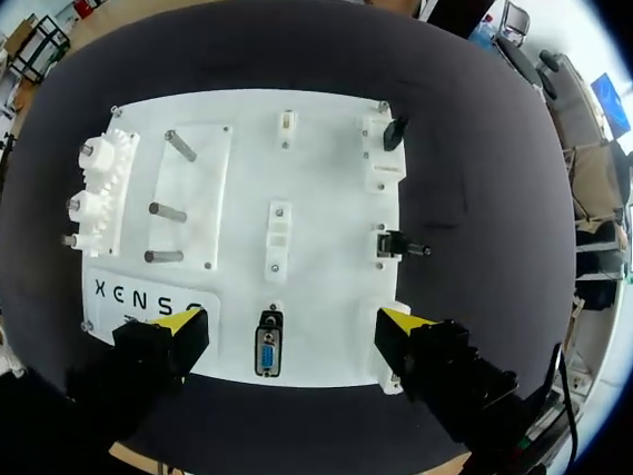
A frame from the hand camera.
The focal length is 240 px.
What's the camera's distance to pixel (493, 194)?
roughly 8.2 inches

What's the camera's distance to pixel (205, 324)?
roughly 3.9 inches

What's the camera's distance to pixel (413, 287)?
roughly 7.4 inches

What's the camera's distance to pixel (141, 196)?
roughly 6.3 inches

What's the camera's distance to pixel (169, 136)?
roughly 4.8 inches

What's the camera's distance to pixel (318, 76)?
roughly 7.7 inches

Camera distance of pixel (223, 334)?
roughly 6.4 inches

